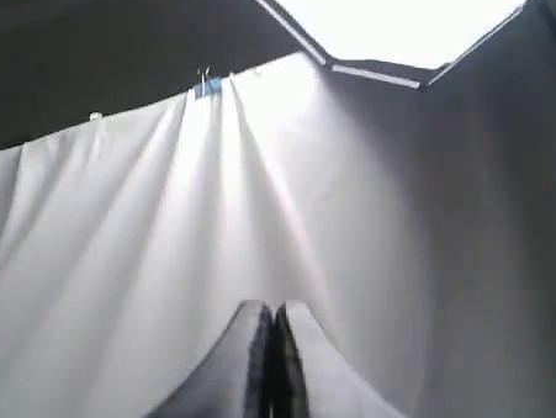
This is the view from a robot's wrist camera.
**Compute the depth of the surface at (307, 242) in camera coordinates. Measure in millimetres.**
947 mm

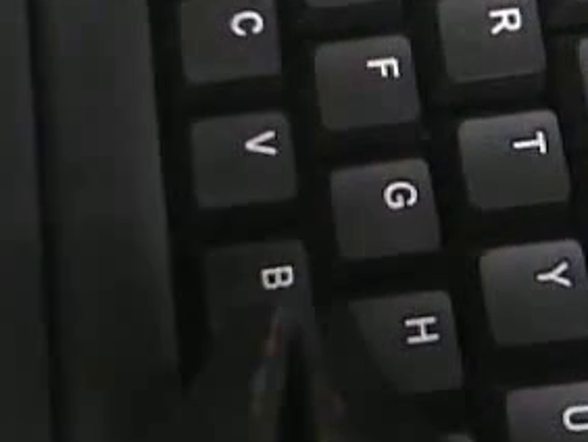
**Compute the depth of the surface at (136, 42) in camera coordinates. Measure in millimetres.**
151 mm

